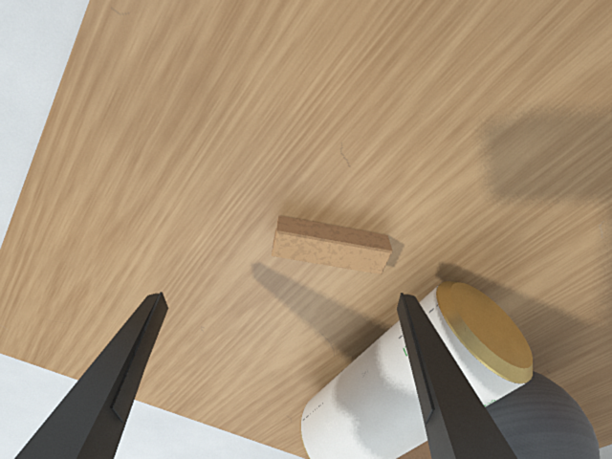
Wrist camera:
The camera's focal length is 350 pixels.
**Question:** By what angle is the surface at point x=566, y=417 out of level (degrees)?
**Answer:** 77 degrees

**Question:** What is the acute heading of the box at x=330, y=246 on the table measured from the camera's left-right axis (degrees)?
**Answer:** 12 degrees

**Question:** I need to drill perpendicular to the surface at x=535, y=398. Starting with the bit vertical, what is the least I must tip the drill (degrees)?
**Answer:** 90 degrees

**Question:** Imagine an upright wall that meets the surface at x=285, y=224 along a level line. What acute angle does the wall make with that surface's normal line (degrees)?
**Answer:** 90 degrees

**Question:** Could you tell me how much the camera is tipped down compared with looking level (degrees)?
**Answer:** 54 degrees

